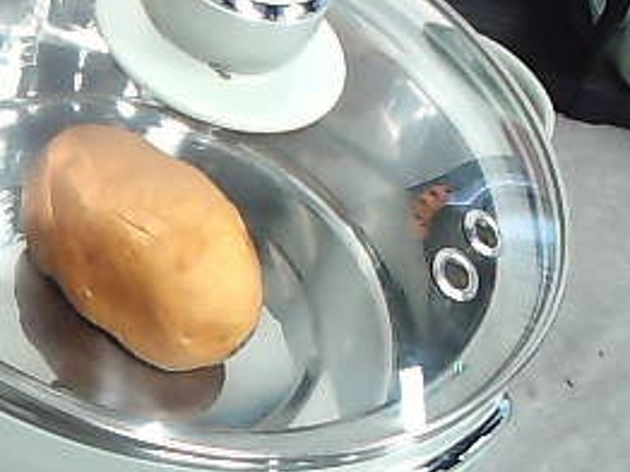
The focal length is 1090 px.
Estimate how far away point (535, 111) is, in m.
0.429
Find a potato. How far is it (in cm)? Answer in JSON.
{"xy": [135, 232], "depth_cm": 35.0}
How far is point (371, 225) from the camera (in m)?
0.443
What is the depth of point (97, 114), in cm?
41.8
